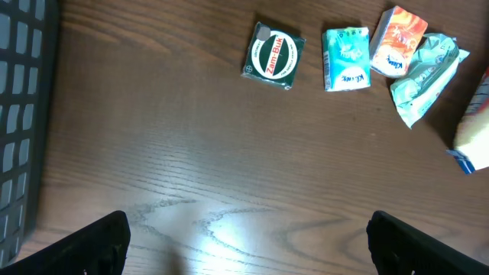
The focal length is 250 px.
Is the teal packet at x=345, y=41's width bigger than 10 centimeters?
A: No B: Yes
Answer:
A
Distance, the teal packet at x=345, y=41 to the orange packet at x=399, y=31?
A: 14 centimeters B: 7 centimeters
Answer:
B
